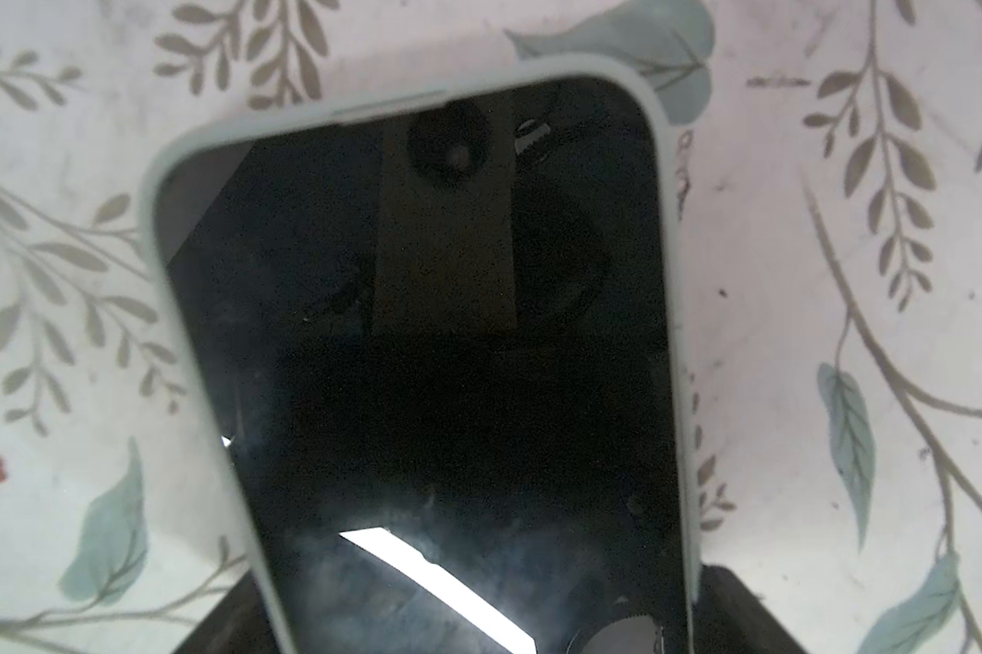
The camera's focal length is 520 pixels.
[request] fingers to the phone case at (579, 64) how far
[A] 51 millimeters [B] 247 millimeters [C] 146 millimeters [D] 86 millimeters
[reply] D
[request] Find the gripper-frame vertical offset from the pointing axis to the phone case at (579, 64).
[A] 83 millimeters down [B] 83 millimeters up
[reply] B
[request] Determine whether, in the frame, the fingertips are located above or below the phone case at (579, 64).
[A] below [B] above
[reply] A
